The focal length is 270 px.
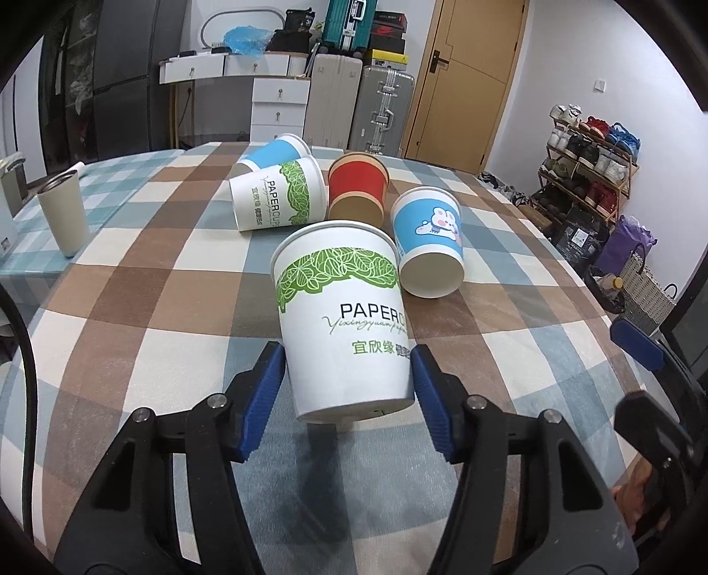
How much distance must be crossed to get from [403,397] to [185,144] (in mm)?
2664

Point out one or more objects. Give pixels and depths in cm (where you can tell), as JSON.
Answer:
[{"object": "blue bunny cup", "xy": [429, 248], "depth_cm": 21.0}, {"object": "green leaf band", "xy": [339, 269]}, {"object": "grey tumbler", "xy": [62, 212]}, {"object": "red cup", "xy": [357, 188], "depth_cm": 27.1}]

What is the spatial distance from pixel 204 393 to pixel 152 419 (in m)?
0.088

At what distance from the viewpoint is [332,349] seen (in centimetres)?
10.9

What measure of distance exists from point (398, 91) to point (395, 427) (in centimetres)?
188.2

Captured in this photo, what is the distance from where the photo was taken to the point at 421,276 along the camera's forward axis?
0.737ft

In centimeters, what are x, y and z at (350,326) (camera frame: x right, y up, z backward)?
(0.1, -1.9, -11.3)

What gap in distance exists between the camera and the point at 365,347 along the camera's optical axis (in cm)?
10.8

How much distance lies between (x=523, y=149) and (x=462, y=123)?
688 millimetres

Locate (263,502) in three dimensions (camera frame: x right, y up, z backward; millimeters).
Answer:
(-45, -117, -103)

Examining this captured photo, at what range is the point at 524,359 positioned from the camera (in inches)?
8.09

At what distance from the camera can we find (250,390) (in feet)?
0.279

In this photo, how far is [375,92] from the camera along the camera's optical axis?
56.91 inches

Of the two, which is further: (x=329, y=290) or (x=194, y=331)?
(x=194, y=331)

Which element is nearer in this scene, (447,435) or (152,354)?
(447,435)

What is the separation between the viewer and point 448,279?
0.737ft

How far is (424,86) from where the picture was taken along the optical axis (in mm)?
1988
